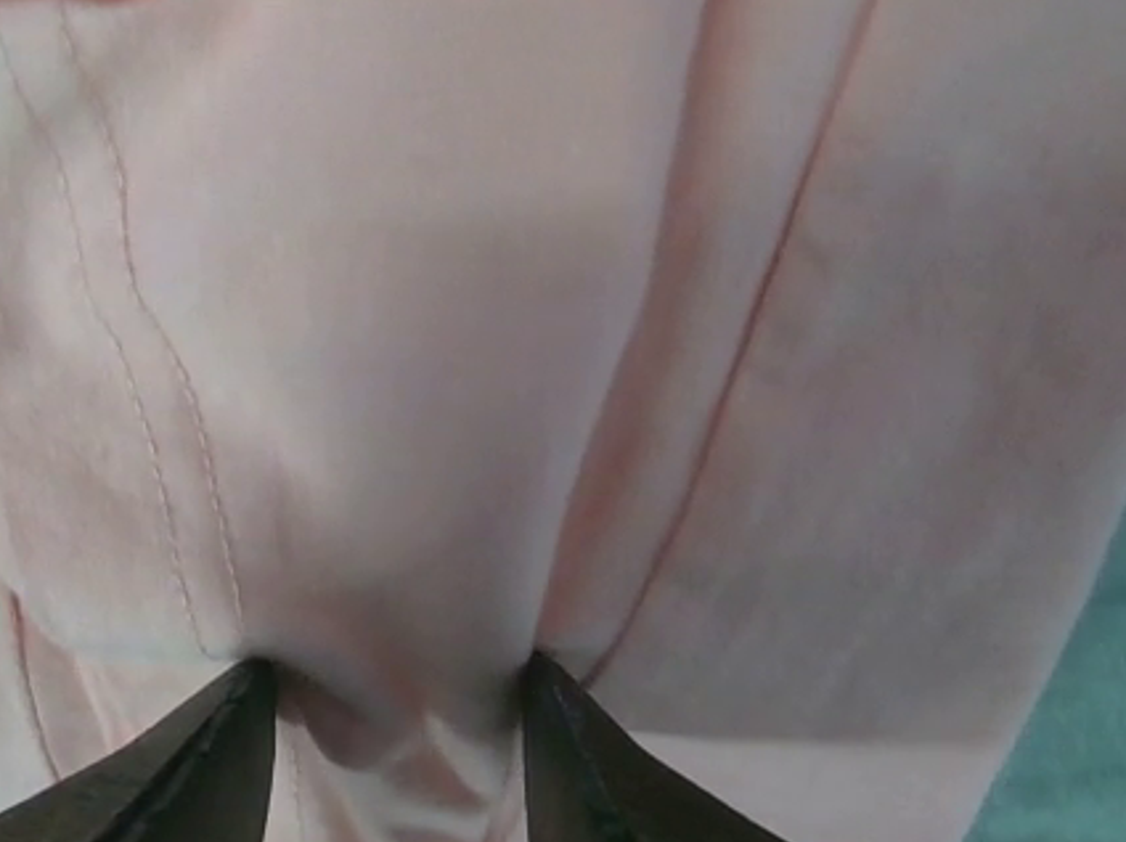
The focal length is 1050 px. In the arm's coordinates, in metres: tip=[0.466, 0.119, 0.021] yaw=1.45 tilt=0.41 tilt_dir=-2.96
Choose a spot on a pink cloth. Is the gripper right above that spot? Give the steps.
Pink cloth: at (703, 308)
Spot straight below the gripper: (398, 672)
Error right in the picture ≈ 0.038 m
Error up in the picture ≈ 0.054 m
Picture right, in the arm's axes = (cos(yaw), sin(yaw)) = (cos(1.45), sin(1.45)) = (0.121, 0.993)
Picture up, in the arm's axes = (-sin(yaw), cos(yaw)) = (-0.993, 0.121)
Move = error right × picture right + error up × picture up = 0.038 × (0.121, 0.993) + 0.054 × (-0.993, 0.121) = (-0.049, 0.044) m
Goal = tip + move = (0.466, 0.119) + (-0.049, 0.044) = (0.417, 0.163) m
Length of the move = √((-0.049)² + 0.044²) = 0.066 m
Lined up (within 0.02 m)? 0.066 ≥ 0.02, so no
